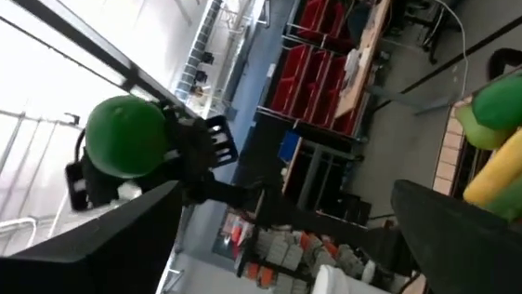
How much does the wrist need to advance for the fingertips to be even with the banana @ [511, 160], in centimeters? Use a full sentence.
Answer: Measured along the approach axis, the fingertips are short of the banana @ [511, 160] by 23.5 centimeters.
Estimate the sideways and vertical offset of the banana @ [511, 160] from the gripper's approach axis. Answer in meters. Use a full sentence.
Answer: To center the banana @ [511, 160] on the tool axis, the gripper moves 0.297 meters to the right and 0.094 meters down.
